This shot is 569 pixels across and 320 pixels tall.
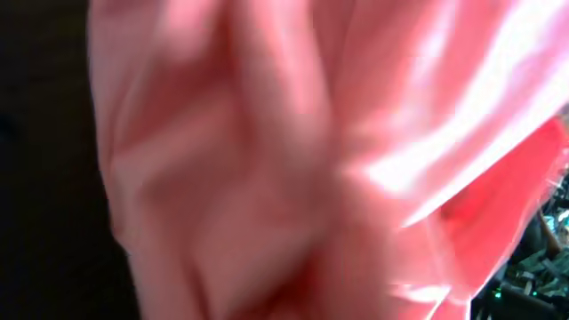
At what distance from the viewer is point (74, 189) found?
60 mm

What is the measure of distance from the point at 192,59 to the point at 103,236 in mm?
45

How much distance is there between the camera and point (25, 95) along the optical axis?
0.170 feet

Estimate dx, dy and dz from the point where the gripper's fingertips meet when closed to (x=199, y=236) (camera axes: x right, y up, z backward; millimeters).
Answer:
(-18, 17, 33)

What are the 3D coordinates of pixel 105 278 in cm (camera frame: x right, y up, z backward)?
(-4.3, -2.8, -6.8)

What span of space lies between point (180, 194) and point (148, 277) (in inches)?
0.78

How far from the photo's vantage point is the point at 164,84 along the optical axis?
62mm

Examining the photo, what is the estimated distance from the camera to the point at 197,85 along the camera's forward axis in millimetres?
64

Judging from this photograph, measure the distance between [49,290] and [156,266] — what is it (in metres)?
0.023

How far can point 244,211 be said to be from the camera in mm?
64

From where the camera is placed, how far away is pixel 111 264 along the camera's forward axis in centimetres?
6.8

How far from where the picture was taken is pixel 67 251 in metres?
0.061

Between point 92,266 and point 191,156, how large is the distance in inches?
1.36

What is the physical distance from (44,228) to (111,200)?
13mm

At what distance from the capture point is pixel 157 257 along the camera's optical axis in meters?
0.062

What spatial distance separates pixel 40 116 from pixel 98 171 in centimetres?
1.4

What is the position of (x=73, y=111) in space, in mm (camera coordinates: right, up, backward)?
(-42, 10, -57)

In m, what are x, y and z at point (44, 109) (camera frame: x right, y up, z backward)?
(-0.046, 0.010, -0.054)

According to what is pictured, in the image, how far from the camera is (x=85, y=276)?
6.5 cm

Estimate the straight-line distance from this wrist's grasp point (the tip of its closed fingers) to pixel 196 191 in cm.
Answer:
4.6
